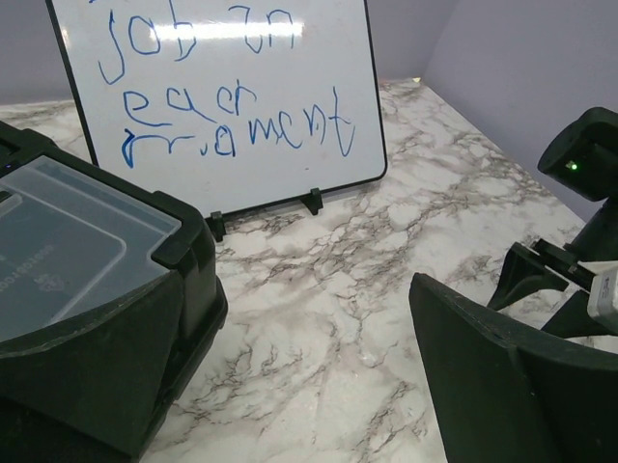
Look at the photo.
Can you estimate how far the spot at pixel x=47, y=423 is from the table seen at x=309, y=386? 34.8 centimetres
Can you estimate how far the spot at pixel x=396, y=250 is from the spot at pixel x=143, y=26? 42.7 centimetres
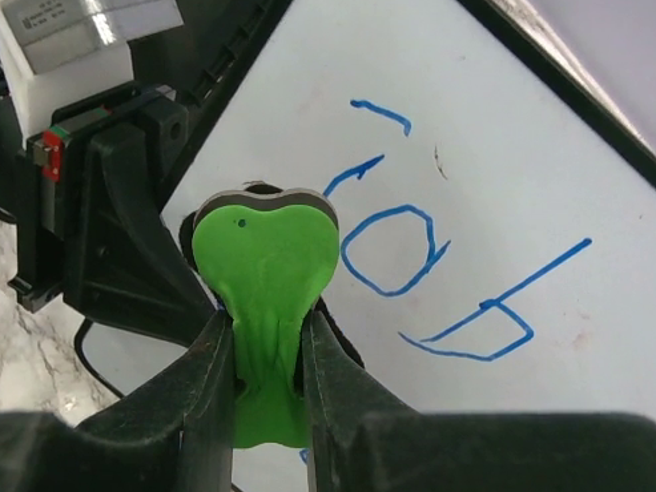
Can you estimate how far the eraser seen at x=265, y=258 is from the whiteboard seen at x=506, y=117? 8.4 centimetres
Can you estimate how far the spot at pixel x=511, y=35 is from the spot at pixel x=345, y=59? 4.7 centimetres
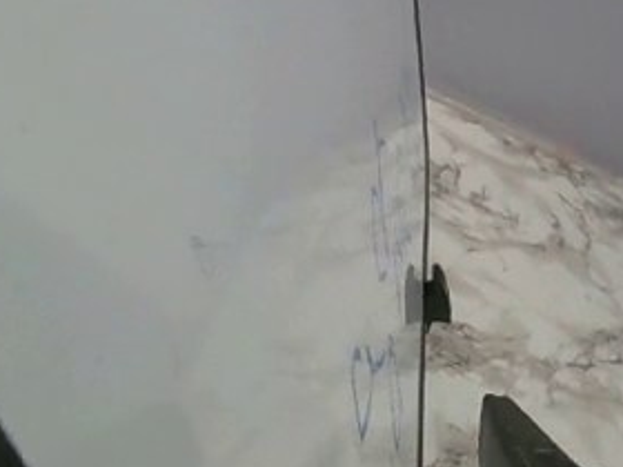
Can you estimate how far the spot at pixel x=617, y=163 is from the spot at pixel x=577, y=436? 40.8 centimetres
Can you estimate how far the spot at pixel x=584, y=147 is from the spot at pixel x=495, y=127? 13.4 centimetres
